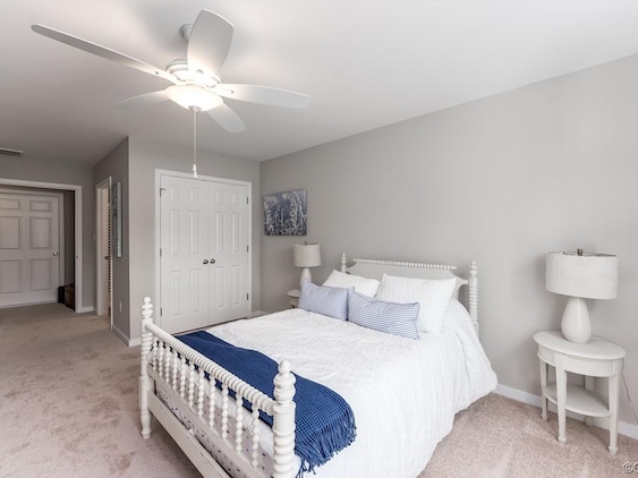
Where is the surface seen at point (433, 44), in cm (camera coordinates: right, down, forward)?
(69, -116, 190)

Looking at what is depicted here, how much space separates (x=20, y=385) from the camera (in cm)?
284

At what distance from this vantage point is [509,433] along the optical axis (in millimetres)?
2076

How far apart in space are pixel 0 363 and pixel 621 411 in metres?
5.30

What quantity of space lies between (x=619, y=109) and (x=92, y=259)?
691 cm

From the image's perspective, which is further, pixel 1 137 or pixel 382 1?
pixel 1 137

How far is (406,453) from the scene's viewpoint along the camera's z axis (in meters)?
1.57

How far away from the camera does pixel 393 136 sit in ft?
10.7

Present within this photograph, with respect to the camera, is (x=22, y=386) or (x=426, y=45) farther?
(x=22, y=386)

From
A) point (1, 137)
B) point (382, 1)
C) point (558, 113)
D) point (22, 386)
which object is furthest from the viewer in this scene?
point (1, 137)

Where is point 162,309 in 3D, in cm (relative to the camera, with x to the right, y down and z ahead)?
(-191, 87, 404)

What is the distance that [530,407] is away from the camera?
7.85ft

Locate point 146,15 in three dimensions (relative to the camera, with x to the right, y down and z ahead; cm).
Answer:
(-88, -115, 169)

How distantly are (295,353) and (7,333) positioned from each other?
450 centimetres

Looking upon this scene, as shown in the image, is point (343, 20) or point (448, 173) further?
point (448, 173)

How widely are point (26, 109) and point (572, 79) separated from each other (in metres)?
4.47

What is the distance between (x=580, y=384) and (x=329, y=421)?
6.86 ft

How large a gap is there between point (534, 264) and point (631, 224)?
0.62 meters

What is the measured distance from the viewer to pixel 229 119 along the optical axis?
2131 mm

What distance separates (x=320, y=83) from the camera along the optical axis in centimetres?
241

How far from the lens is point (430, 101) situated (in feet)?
8.90

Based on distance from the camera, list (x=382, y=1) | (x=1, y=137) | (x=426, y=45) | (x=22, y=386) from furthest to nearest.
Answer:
(x=1, y=137) → (x=22, y=386) → (x=426, y=45) → (x=382, y=1)

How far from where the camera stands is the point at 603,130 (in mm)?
2116
